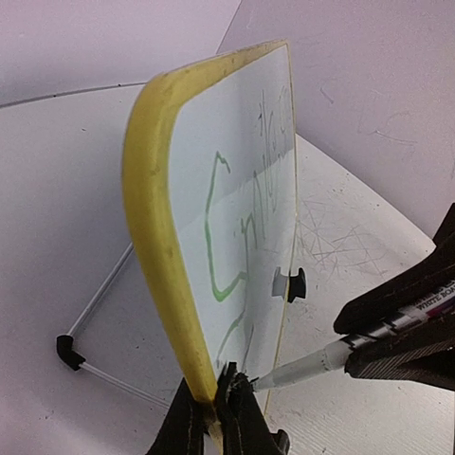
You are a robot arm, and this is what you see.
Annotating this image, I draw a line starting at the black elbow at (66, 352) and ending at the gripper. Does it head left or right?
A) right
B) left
A)
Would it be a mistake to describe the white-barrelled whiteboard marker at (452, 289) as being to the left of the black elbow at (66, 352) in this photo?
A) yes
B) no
A)
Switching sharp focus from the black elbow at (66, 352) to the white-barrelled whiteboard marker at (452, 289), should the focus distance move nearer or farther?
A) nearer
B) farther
A)
